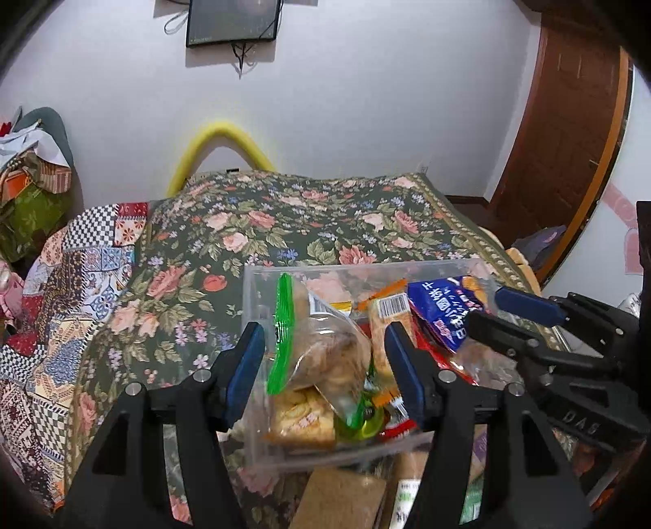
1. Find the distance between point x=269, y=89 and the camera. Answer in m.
0.937 m
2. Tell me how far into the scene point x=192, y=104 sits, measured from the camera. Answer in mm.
855 mm
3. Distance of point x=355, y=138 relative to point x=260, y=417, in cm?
138.7 cm
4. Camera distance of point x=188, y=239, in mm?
328 mm
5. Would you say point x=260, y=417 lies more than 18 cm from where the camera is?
No
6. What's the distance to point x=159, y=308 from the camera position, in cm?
23.4 cm
